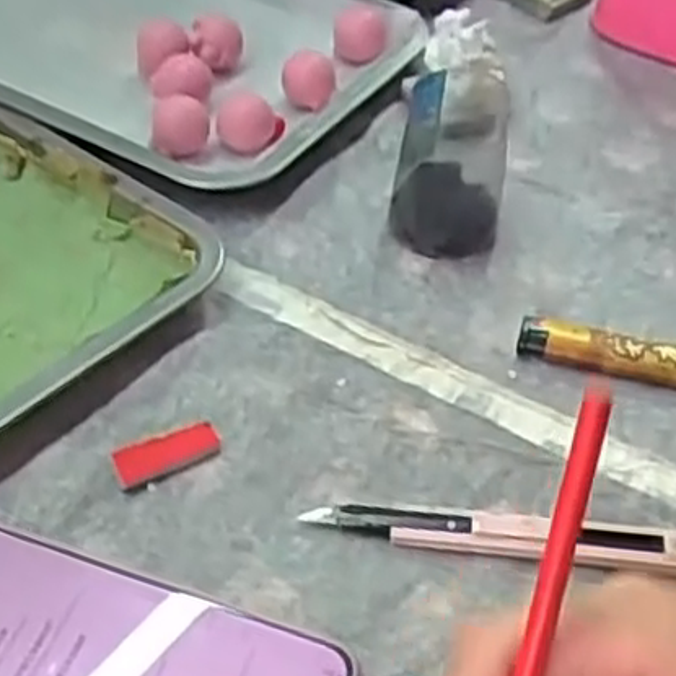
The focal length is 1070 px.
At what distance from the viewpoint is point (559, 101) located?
0.62 m

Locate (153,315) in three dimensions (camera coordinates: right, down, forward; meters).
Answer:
(-0.078, -0.010, 0.453)

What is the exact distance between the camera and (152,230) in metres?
0.50

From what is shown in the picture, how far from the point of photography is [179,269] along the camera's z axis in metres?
0.48

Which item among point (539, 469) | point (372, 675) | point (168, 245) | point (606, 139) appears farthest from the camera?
point (606, 139)

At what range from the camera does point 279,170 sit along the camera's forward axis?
0.54m

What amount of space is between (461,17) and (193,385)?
0.874ft

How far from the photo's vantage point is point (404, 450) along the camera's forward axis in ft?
1.39

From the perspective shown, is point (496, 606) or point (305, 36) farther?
point (305, 36)

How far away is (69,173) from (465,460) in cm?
25.1

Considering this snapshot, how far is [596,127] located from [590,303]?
0.15 m

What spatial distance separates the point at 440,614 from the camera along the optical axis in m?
0.37

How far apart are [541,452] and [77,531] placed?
0.18m

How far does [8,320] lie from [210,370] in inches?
3.89

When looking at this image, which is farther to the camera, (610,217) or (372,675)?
(610,217)

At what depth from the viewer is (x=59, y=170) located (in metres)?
0.54

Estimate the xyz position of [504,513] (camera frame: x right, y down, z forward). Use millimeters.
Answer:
(61, 64, 393)

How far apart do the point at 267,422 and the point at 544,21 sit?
1.278 ft

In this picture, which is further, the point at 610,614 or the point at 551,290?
the point at 551,290

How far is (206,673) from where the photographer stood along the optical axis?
0.34 metres

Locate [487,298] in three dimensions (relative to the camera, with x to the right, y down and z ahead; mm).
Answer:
(68, -18, 496)

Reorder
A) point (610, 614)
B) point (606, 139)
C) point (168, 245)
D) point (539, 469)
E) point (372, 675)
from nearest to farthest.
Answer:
point (610, 614), point (372, 675), point (539, 469), point (168, 245), point (606, 139)

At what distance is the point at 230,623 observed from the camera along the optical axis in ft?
1.14
